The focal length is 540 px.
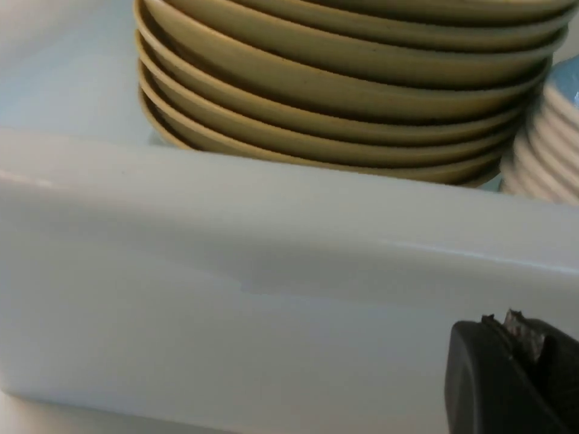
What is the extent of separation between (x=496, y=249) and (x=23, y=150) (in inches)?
4.70

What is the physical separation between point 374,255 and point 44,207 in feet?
0.265

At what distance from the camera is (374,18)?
0.197 metres

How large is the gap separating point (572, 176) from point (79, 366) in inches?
7.54

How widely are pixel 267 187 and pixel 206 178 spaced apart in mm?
15

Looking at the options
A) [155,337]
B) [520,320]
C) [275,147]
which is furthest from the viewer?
[275,147]

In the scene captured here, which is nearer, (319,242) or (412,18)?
(319,242)

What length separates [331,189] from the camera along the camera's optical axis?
0.141 meters

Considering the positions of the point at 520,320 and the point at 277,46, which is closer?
the point at 520,320

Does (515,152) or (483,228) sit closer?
(483,228)

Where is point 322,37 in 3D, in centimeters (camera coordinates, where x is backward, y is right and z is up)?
(-20.4, 1.2, 6.7)

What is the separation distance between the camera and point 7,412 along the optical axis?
209 mm

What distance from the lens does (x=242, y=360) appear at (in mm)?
185

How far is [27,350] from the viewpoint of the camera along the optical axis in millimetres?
198

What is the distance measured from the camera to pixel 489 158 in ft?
0.810

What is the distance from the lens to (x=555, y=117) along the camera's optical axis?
0.205 metres

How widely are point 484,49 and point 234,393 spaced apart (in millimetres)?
161

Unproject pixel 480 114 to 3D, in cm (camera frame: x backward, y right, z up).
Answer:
(-23.3, 8.2, 4.4)

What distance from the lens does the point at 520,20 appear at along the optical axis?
207 millimetres

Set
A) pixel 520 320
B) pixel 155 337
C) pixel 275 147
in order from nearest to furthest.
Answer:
1. pixel 520 320
2. pixel 155 337
3. pixel 275 147

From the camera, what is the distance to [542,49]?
223 mm

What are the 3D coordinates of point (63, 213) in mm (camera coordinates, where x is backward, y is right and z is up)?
(-133, -55, 1)

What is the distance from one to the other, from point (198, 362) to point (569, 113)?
161 millimetres
